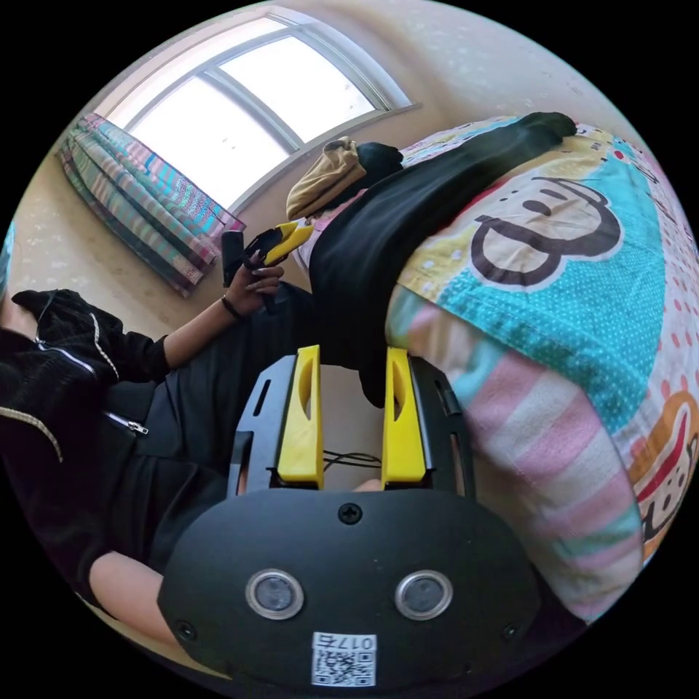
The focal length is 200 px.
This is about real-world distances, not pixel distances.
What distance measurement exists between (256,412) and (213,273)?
4.419 feet

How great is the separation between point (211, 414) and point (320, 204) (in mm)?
549

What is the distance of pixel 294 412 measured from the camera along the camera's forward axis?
3.13 inches

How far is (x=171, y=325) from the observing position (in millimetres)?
877

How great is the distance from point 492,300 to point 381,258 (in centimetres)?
10.4

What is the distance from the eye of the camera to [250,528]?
0.039m

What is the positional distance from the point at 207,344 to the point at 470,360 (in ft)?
1.355

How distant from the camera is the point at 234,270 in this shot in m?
0.319

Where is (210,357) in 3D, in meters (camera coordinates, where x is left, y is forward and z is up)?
(0.249, 0.319, -0.001)

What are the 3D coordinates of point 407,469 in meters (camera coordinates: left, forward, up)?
(-0.020, 0.060, -0.038)

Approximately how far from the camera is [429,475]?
0.059 m

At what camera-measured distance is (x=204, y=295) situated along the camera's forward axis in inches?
43.03

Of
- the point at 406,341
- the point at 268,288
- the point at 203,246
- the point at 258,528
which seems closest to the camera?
the point at 258,528

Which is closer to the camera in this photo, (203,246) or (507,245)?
(507,245)

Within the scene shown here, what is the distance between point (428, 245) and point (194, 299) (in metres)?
1.452

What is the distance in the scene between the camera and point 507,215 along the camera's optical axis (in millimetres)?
102

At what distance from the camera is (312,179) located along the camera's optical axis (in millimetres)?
433

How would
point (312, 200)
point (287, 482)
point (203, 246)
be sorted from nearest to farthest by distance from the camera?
point (287, 482)
point (312, 200)
point (203, 246)

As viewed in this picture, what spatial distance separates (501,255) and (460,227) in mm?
59

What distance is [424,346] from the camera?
13.4 centimetres

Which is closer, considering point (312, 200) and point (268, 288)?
point (268, 288)

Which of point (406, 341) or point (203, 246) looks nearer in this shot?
point (406, 341)

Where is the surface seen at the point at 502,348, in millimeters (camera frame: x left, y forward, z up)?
(-76, 84, 4)
